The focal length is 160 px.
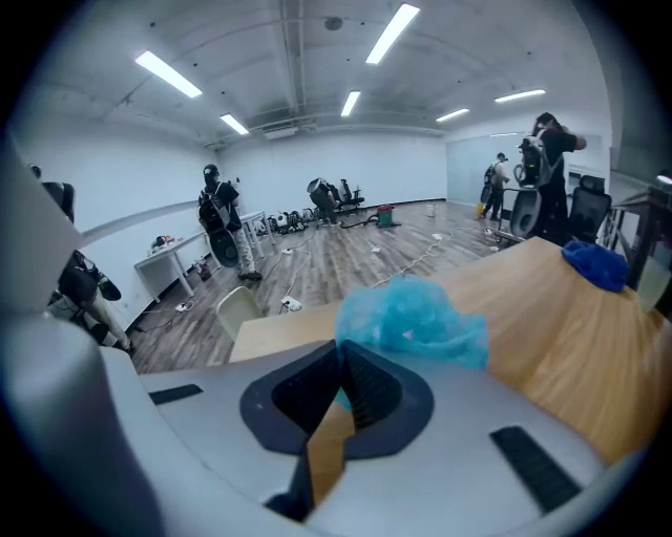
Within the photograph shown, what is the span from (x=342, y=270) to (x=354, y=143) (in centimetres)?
474.0

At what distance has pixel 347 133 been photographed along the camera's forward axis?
4.25 metres

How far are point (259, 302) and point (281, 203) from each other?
4255mm

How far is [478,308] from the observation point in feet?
0.60

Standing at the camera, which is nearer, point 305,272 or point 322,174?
point 305,272

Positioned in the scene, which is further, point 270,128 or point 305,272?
point 270,128

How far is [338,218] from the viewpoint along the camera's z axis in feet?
15.39

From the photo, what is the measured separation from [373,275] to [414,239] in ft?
3.96

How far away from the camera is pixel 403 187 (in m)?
5.18

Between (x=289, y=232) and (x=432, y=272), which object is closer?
(x=432, y=272)

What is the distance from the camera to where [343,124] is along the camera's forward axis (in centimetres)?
373.1

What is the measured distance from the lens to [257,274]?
2.04 metres

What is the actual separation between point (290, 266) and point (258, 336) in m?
2.10

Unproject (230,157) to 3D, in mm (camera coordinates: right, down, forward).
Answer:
(-3595, -3470, 3955)

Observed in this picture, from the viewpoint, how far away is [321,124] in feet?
12.03

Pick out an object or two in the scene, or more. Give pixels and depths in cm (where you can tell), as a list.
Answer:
- bin (238,309): 56.7 cm
- blue trash (415,318)

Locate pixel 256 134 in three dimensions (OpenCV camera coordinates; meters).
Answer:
(-2.665, -4.105, 3.825)

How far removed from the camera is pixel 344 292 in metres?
1.54
